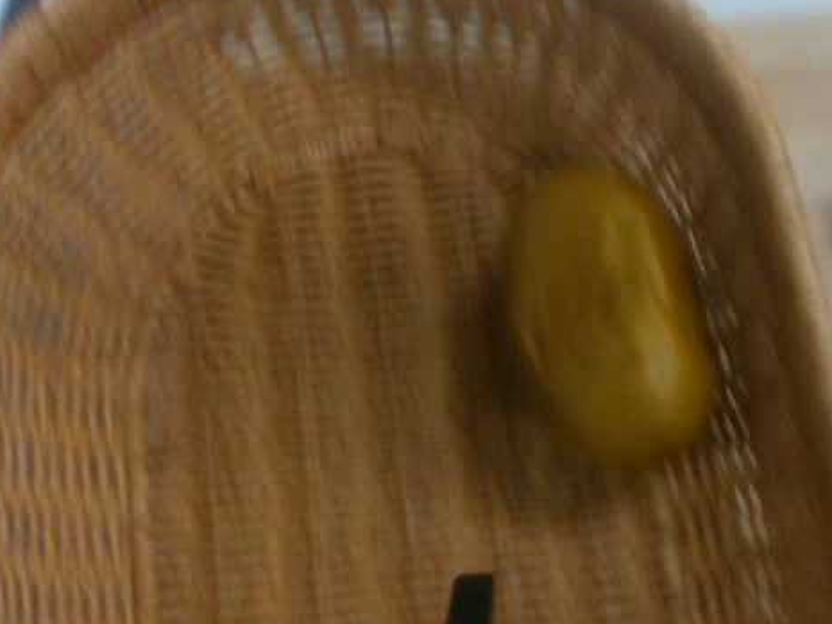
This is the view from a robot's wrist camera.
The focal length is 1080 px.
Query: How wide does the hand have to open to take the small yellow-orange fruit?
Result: around 5 centimeters
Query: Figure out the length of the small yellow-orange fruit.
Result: around 9 centimeters
